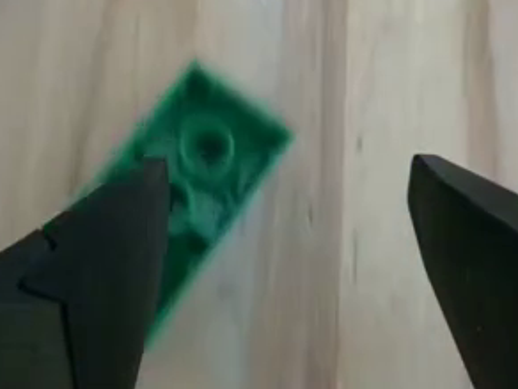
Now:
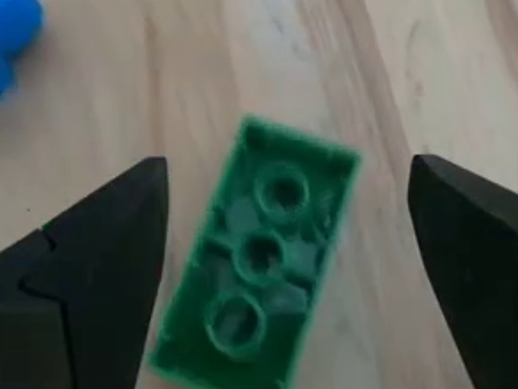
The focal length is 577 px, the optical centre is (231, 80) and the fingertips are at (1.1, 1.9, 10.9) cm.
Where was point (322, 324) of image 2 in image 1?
[205, 285]
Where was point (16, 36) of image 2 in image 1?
out of view
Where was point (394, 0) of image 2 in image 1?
out of view
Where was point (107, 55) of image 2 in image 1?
out of view
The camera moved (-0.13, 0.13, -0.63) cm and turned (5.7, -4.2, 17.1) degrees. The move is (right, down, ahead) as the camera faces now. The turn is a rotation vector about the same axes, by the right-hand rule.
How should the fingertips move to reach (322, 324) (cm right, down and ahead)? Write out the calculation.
Match in image 1: (205, 285)
Lens distortion: small, but there's too little parallax to triangulate reliably
Depth by eye ≈ 14.7 cm
Right of the camera = (x − centre x) × depth / focal length = (322 − 231) × 14.7 / 577 = 2.3 cm
Down from the camera = (y − centre y) × depth / focal length = (324 − 80) × 14.7 / 577 = 6.2 cm
From the fingertips = (right, down, depth) − fingertips = (2.3, 6.2, 14.7) − (1.1, 1.9, 10.9) = (1.2, 4.3, 3.8) cm
Between the fingers? no
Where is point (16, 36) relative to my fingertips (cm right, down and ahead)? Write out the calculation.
Match in image 1: out of view, so can't triangulate
Depth by eye ≈ 17.4 cm
Right of the camera = (x − centre x) × depth / focal length = (16 − 231) × 17.4 / 577 = -6.5 cm
Down from the camera = (y − centre y) × depth / focal length = (36 − 80) × 17.4 / 577 = -1.3 cm
From the fingertips = (right, down, depth) − fingertips = (-6.5, -1.3, 17.4) − (1.1, 1.9, 10.9) = (-7.6, -3.2, 6.5) cm
Between the fingers? no
